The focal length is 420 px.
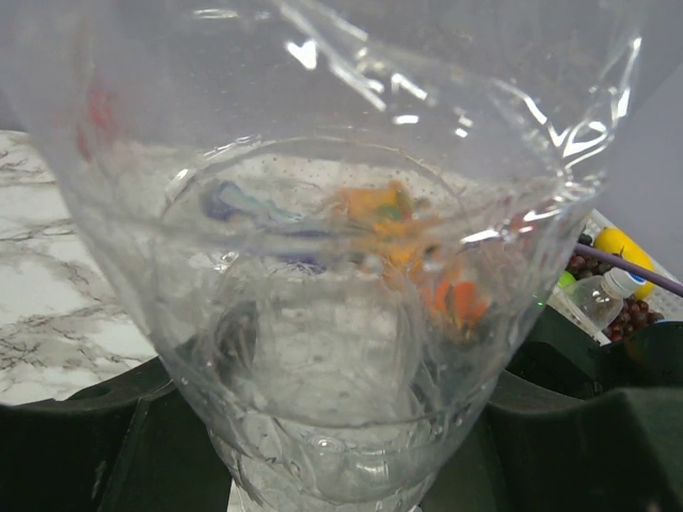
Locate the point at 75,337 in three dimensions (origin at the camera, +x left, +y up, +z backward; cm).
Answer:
(27.9, -7.9, -42.9)

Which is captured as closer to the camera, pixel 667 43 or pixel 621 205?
pixel 667 43

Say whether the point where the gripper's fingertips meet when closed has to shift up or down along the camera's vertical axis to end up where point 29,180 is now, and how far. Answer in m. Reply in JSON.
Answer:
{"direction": "up", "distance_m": 0.125}

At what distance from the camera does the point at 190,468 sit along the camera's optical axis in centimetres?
8.4

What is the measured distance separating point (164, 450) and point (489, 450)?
5.4 cm

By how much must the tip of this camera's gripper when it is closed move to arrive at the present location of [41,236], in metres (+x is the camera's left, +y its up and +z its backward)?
(0.358, 0.049, -0.346)

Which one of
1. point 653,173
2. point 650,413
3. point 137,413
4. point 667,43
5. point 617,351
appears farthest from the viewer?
point 653,173

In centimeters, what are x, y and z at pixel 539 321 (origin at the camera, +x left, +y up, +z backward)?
(-12.7, -3.9, -27.1)

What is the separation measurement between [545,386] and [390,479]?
257mm

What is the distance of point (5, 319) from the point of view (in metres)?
0.421

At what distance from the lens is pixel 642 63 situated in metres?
0.762

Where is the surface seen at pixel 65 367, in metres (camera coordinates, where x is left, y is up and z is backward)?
(0.275, -0.105, -0.408)

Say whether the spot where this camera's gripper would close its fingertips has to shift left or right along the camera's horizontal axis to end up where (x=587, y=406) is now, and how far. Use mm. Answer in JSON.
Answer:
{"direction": "right", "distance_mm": 29}

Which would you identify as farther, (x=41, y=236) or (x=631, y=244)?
(x=631, y=244)

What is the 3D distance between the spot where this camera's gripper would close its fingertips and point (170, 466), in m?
0.081

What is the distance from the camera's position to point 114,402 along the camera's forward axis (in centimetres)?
6.5

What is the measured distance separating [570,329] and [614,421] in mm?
286

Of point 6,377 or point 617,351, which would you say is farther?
point 6,377

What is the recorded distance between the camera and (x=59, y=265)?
0.477m

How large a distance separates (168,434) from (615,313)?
51.9 cm

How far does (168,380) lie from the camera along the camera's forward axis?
82 millimetres

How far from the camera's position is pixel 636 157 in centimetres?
88.5

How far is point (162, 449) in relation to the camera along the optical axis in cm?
7.1

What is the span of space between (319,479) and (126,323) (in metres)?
0.461

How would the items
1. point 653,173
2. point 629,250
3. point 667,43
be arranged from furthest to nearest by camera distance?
1. point 653,173
2. point 667,43
3. point 629,250

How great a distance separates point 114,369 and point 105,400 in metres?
0.411

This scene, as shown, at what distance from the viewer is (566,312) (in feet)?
1.755
